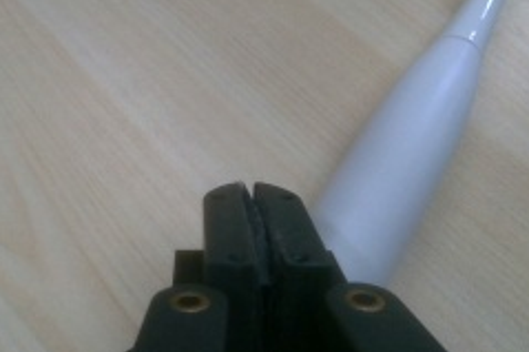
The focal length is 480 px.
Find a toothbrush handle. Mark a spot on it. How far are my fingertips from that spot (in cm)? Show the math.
Where the fingertips would meet: at (240, 218), depth: about 11.2 cm
Toothbrush handle: at (370, 206), depth: about 12.0 cm
Ahead = object depth - fingertip depth = 12.0 - 11.2 = 0.8 cm
Right of the fingertips: about 3.3 cm
Down from the fingertips: about -0.2 cm
Total distance = sqrt(ahead^2 + right^2 + down^2) = sqrt(0.8^2 + 3.3^2 + (-0.2)^2) = 3.4 cm
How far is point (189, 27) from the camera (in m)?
0.169
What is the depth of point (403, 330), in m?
0.063
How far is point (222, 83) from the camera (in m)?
0.159
